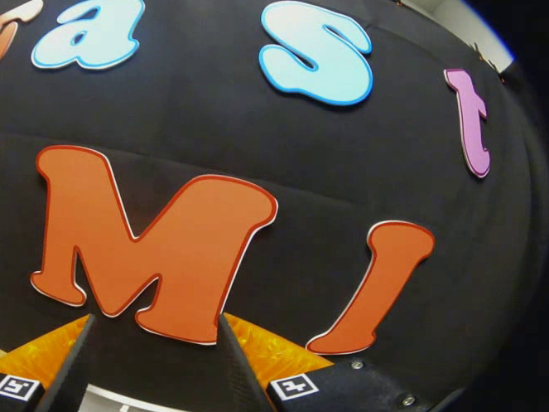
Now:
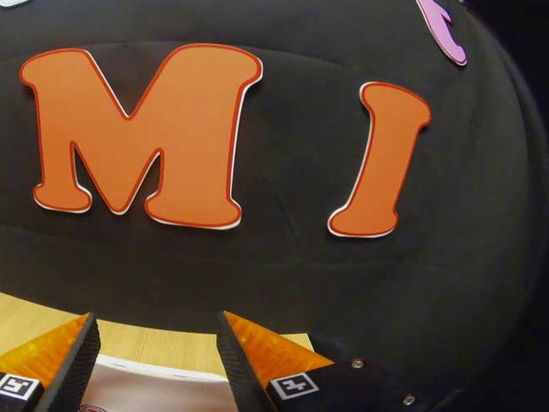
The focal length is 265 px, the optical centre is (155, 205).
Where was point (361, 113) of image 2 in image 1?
[364, 254]
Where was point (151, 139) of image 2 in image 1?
[152, 264]
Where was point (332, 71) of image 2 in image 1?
[346, 211]
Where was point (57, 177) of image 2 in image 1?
[56, 271]
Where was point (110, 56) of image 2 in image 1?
[128, 169]
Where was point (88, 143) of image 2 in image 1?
[91, 252]
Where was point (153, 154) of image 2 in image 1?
[152, 277]
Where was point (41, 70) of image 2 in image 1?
[58, 163]
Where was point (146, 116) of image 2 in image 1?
[152, 242]
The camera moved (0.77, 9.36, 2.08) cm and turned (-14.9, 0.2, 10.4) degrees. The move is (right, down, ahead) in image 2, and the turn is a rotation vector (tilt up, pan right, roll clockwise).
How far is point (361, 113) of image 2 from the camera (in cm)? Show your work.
Same point in image 1: (364, 254)
Lens distortion: too large to triangulate
Estimated depth ≈ 26.5 cm
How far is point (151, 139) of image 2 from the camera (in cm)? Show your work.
Same point in image 1: (152, 264)
Lens distortion: too large to triangulate
Estimated depth ≈ 34.7 cm
